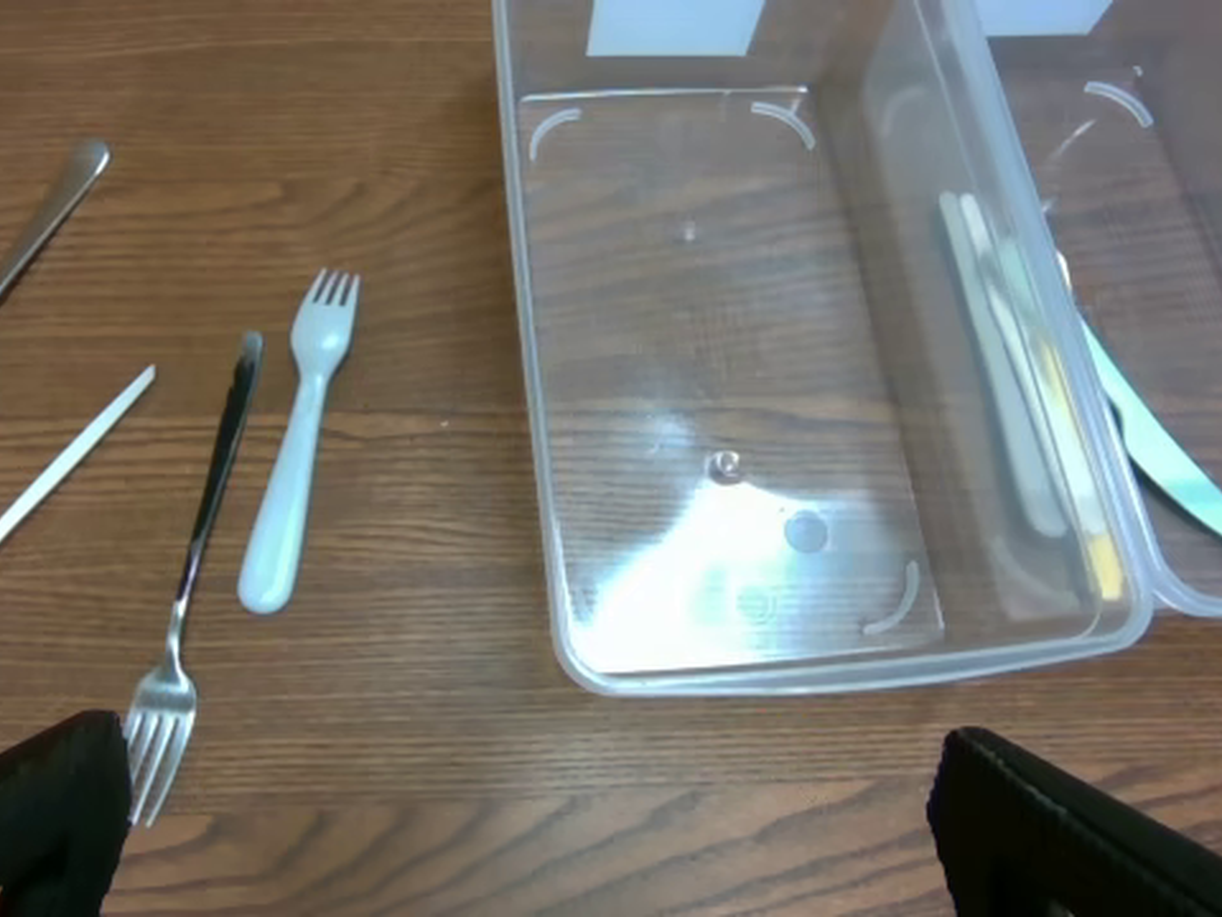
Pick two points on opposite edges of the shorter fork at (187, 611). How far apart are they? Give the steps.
Real span ≈ 20.2 cm
Edges: (135, 822), (256, 335)
Apparent span = √((256 - 135)² + (822 - 335)²) = 502 px
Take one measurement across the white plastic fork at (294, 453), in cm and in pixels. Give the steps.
Real span ≈ 15.9 cm
Edges: (258, 613), (336, 270)
Apparent span = √((336 - 258)² + (613 - 270)²) = 352 px
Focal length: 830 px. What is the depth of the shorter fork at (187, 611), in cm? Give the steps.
Depth = focal length × real span / apparent span = 830 × 20.2 / 502 = 33.4 cm
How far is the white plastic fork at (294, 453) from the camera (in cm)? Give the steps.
Depth = focal length × real span / apparent span = 830 × 15.9 / 352 = 37.5 cm
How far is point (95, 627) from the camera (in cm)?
32.4
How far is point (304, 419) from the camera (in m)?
0.355
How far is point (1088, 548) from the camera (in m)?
0.260
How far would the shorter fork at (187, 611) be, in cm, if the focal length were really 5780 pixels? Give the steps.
Depth = focal length × real span / apparent span = 5780 × 20.2 / 502 = 232.6 cm
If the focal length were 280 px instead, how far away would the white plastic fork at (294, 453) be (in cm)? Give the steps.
Depth = focal length × real span / apparent span = 280 × 15.9 / 352 = 12.6 cm
